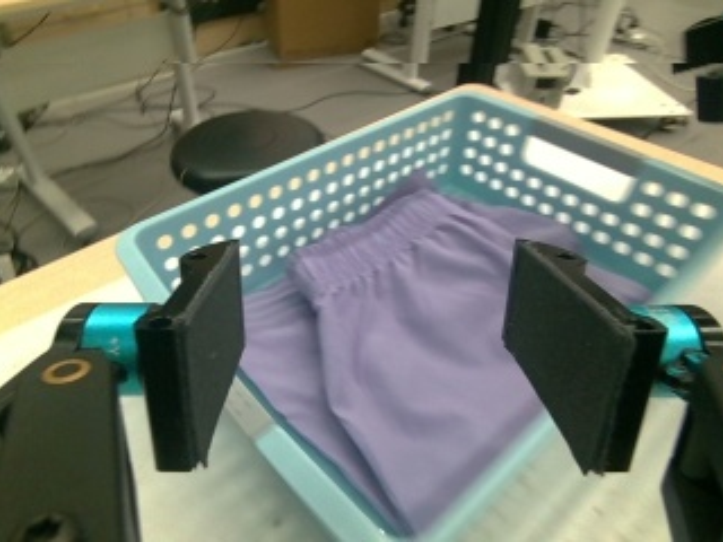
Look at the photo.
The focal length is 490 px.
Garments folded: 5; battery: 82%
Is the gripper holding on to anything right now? No, its fingers are open with nothing between them.
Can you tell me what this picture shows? A pair of black gripper fingers is positioned over a light blue plastic basket with a purple garment inside, on a table in a cluttered room with a stool and cables on the floor.
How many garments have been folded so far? 5 garments
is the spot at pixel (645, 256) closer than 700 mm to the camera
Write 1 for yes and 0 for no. 1
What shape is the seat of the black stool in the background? Round
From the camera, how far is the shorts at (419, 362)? Measured from the camera, the shorts at (419, 362) is 286 mm away.
